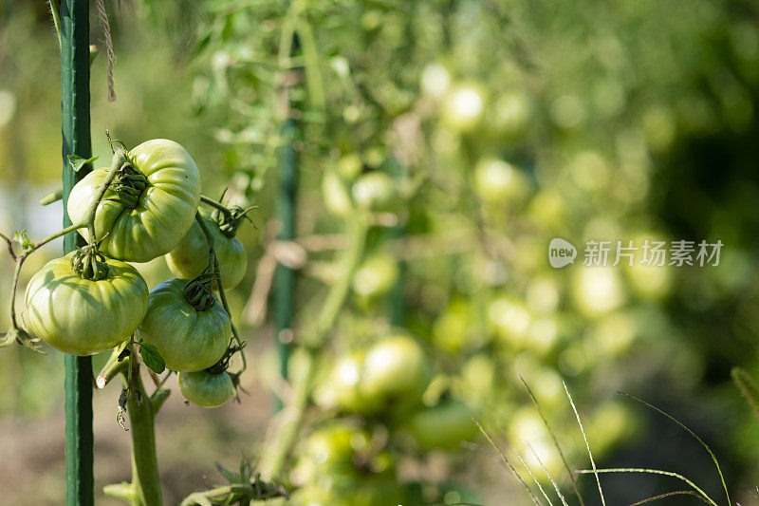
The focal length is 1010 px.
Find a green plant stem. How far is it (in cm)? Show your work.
Position in the image: (311, 352)
Opposite edges: (268, 477), (364, 215)
Size in pixels = sqrt((364 - 268)**2 + (477 - 215)**2) = 279 px
Actual size ~ 28.7 cm
Distance = focal length * actual size / size in pixels = 1010 * 28.7 / 279 = 103.9 cm
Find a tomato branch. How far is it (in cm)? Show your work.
Position in the image: (218, 279)
Opposite edges: (201, 196), (245, 368)
Size in pixels = sqrt((245 - 201)**2 + (368 - 196)**2) = 178 px
Actual size ~ 11.1 cm
Distance = focal length * actual size / size in pixels = 1010 * 11.1 / 178 = 63.0 cm
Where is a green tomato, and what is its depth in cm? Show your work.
Position in the image: (151, 207)
Opposite edges: (84, 237), (195, 165)
Size in pixels = sqrt((195 - 84)**2 + (237 - 165)**2) = 132 px
Actual size ~ 7.9 cm
Distance = focal length * actual size / size in pixels = 1010 * 7.9 / 132 = 60.4 cm
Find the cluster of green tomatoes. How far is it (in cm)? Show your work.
Position in the image: (121, 294)
Opposite edges: (125, 150), (190, 401)
Size in pixels = sqrt((190 - 125)**2 + (401 - 150)**2) = 259 px
Actual size ~ 15.4 cm
Distance = focal length * actual size / size in pixels = 1010 * 15.4 / 259 = 60.1 cm
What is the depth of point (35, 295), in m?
0.582
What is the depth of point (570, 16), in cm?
162.4
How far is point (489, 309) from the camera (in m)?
1.259
